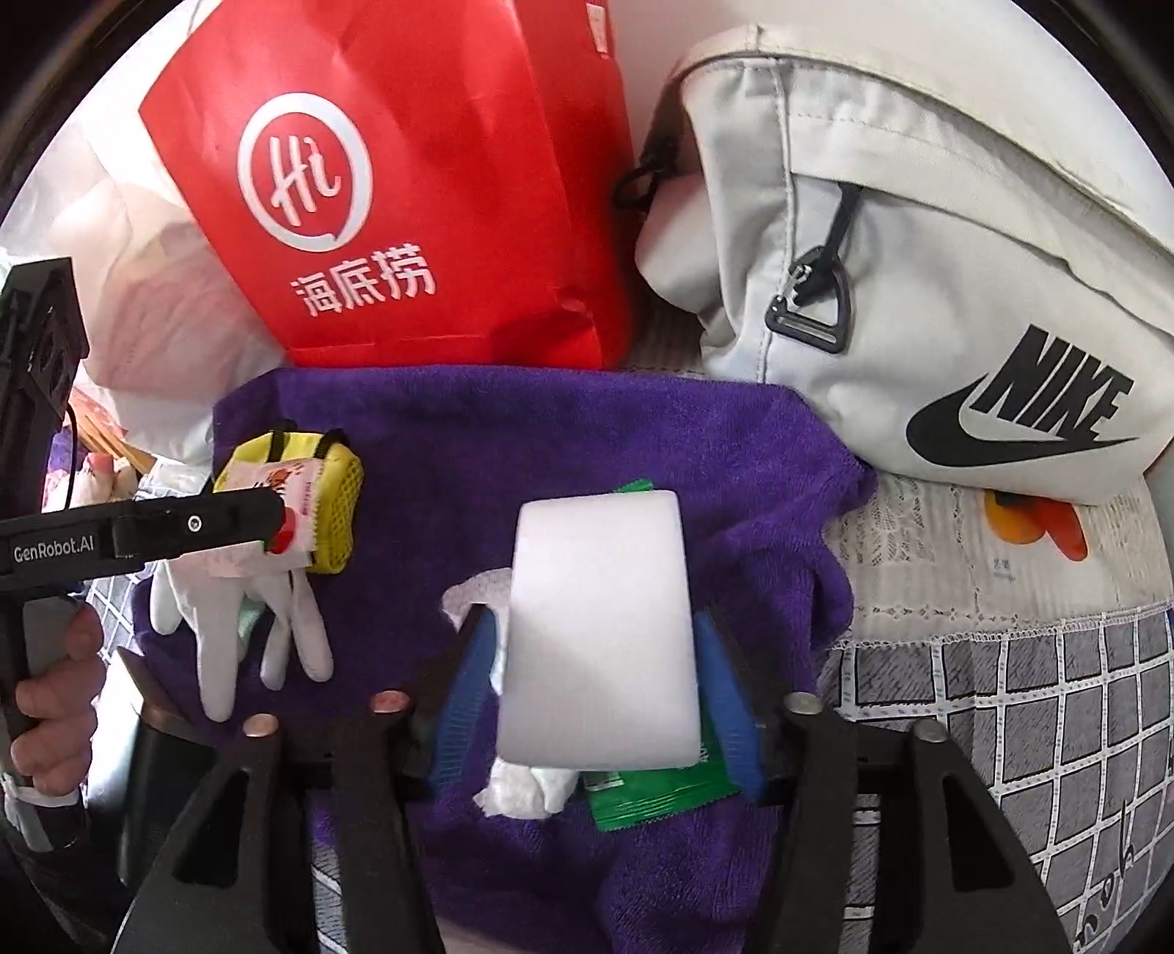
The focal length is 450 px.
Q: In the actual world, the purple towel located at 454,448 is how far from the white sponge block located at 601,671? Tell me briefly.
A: Looks like 0.151 meters.
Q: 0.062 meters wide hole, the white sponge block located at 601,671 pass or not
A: Yes
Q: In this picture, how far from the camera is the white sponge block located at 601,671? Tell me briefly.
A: I'd estimate 0.100 meters.
